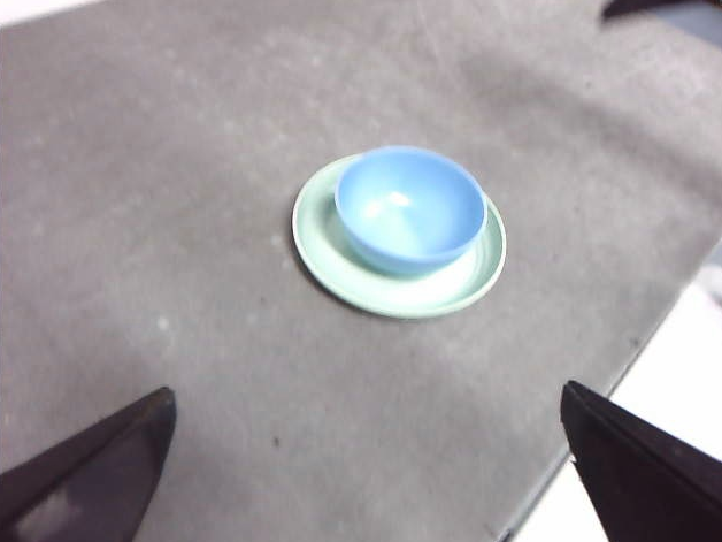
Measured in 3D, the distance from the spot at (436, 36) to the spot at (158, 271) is 53 centimeters.
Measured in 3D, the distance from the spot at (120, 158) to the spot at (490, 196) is 39 centimeters.
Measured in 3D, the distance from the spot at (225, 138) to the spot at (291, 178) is 9 centimeters.
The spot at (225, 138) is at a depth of 57 centimeters.
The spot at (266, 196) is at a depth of 53 centimeters.
